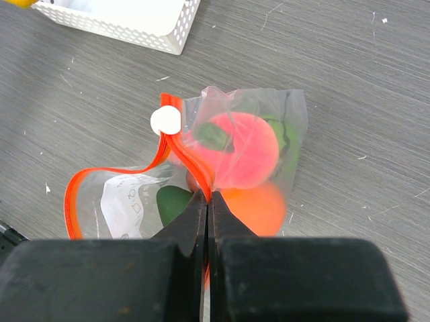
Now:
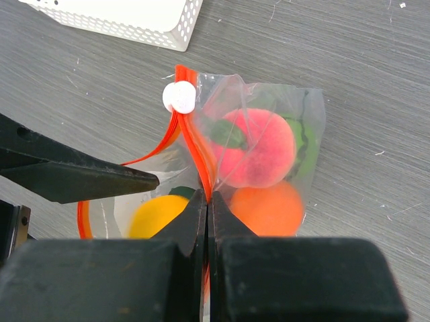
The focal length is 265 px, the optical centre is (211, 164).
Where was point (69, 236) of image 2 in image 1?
[60, 234]
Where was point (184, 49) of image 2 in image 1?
[179, 53]
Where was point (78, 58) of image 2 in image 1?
[72, 57]
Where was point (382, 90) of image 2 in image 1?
[365, 99]
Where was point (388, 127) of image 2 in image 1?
[370, 133]
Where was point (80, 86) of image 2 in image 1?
[75, 85]
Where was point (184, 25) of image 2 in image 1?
[180, 30]
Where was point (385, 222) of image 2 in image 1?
[366, 222]
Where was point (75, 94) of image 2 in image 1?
[69, 92]
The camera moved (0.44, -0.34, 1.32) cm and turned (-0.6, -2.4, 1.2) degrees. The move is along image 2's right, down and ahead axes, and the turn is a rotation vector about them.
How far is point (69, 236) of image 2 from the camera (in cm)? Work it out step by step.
Match in image 1: (60, 234)
Lens distortion: small
With the camera's turn undone = (60, 234) rotated by (0.6, 2.4, -1.2) degrees = (76, 232)
Shift in x = 76 - 69 = 7 px, too small to triangulate
Depth by eye: about 47.3 cm
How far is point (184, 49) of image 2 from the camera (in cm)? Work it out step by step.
Match in image 1: (179, 53)
Lens distortion: small
With the camera's turn undone = (179, 53) rotated by (0.6, 2.4, -1.2) degrees = (188, 51)
Shift in x = 188 - 184 = 4 px, too small to triangulate
Depth by eye: about 43.1 cm
